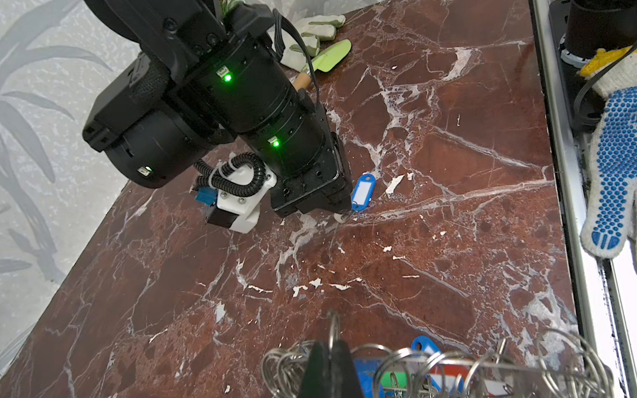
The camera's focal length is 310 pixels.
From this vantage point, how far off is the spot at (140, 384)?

Approximately 0.368 m.

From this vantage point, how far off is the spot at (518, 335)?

Approximately 0.231 m.

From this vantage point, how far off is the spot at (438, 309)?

Approximately 0.265 m.

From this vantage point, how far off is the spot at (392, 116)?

Approximately 0.404 m.

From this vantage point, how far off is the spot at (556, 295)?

Approximately 0.232 m.

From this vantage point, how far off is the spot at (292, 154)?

Approximately 0.246 m.

